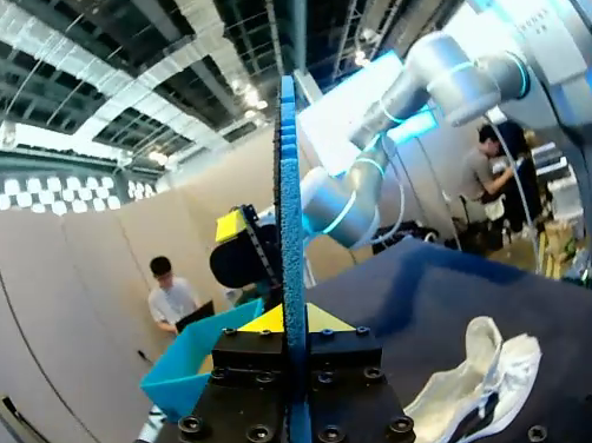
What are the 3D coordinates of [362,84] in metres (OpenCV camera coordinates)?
(0.499, -1.021, 1.615)

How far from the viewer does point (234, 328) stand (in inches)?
30.38

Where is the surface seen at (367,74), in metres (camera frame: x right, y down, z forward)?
(0.529, -1.080, 1.562)

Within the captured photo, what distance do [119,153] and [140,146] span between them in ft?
2.259

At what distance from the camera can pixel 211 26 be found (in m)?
3.182

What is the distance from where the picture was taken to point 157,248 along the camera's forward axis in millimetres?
2323

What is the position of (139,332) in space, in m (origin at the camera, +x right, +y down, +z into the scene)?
(-1.374, 1.001, 1.731)

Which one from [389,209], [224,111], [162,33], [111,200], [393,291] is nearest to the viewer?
[393,291]

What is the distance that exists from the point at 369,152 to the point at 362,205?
209mm

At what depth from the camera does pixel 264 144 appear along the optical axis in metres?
2.475

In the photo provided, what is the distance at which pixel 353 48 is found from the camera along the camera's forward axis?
5.693m

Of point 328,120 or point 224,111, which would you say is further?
point 224,111

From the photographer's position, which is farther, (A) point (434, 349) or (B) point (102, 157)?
(B) point (102, 157)

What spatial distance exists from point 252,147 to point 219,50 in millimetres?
3085

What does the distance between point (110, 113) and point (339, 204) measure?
5348 millimetres

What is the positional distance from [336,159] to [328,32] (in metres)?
5.116

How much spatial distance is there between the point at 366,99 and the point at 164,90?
475.9cm

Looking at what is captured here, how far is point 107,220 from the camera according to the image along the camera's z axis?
190.7 cm

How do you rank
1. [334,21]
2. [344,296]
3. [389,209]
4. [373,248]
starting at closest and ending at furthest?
1. [344,296]
2. [373,248]
3. [389,209]
4. [334,21]

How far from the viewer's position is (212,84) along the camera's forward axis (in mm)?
4970

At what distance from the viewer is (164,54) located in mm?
3354

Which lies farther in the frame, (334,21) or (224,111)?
(224,111)

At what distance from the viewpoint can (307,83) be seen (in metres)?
5.794
